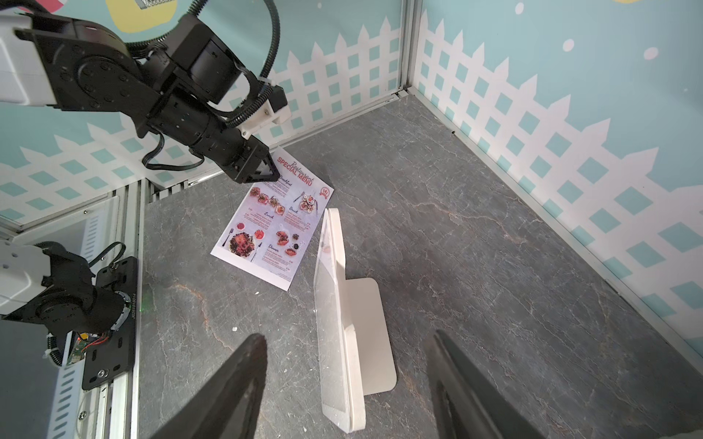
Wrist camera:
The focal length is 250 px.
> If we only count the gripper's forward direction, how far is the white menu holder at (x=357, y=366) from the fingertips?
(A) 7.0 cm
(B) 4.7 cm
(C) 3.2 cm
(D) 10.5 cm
B
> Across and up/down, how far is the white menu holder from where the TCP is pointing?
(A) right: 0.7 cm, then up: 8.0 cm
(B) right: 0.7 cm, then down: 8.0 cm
B
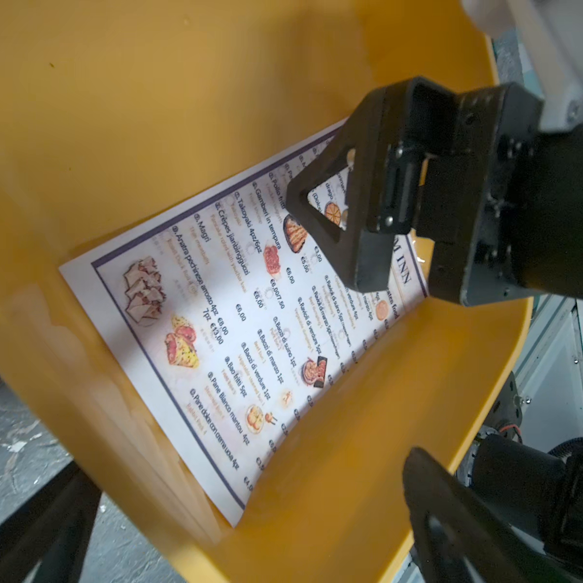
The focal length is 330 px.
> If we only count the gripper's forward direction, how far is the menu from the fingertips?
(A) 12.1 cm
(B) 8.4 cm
B
